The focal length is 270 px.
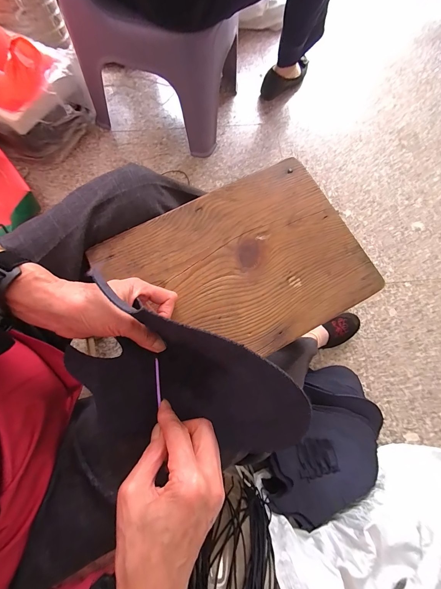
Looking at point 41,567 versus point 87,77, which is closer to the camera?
point 41,567

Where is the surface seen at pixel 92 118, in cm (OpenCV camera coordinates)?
(-41.4, -56.7, 83.4)

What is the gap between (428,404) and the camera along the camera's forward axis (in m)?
0.740

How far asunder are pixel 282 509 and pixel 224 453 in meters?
0.320

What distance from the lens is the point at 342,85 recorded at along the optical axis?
1012 millimetres

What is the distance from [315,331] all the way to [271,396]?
40.4 cm

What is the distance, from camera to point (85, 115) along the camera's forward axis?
80.9cm

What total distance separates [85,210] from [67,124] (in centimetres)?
64.8

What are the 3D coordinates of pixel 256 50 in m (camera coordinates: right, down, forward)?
(0.136, -0.928, 0.997)

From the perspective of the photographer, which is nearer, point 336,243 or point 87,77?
point 336,243

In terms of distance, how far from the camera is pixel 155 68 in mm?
655

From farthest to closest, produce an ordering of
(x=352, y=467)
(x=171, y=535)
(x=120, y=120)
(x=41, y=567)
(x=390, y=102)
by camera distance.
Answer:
(x=390, y=102) → (x=120, y=120) → (x=352, y=467) → (x=41, y=567) → (x=171, y=535)

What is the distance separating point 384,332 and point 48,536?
0.832 metres

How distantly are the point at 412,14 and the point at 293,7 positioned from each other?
78.9 centimetres

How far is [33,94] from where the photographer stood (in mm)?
650

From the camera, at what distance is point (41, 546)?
27.9 cm

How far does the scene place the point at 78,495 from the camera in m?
0.289

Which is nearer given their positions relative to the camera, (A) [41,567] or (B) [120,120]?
(A) [41,567]

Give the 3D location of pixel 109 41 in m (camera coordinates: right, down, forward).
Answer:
(-0.263, -0.599, 0.608)

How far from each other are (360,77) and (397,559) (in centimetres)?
142.4

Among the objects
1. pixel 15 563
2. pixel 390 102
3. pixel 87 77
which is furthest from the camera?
pixel 390 102

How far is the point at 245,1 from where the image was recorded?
0.579 meters

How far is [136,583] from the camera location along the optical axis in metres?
0.185
